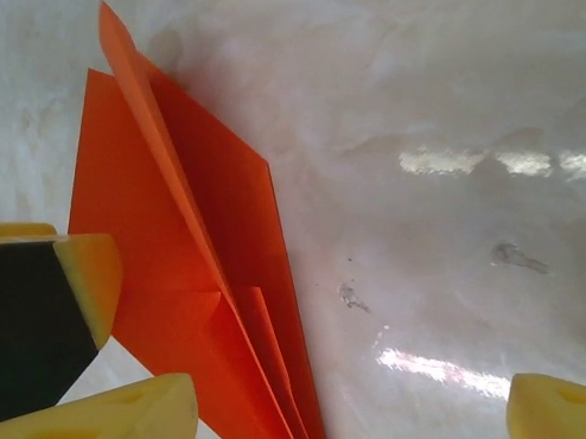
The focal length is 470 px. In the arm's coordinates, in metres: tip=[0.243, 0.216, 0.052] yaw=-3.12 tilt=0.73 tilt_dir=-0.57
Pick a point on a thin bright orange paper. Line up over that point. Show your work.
Thin bright orange paper: at (256, 374)
Where the gripper would land: (449, 337)
Gap right in the image ≈ -0.068 m
Gap up in the image ≈ -0.024 m
Image right, in the arm's axes = (cos(yaw), sin(yaw)) = (cos(-3.12), sin(-3.12)) = (-1.000, -0.022)
Image up, in the arm's axes = (-sin(yaw), cos(yaw)) = (0.022, -1.000)
Move = gap right × image right + gap up × image up = -0.068 × (-1.000, -0.022) + (-0.024) × (0.022, -1.000) = (0.067, 0.025) m
Target = tip + move = (0.243, 0.216) + (0.067, 0.025) = (0.310, 0.241) m
Distance to move = √(0.067² + 0.025²) = 0.072 m
Lined up before moving (within 0.02 m)? 0.072 ≥ 0.02, so no
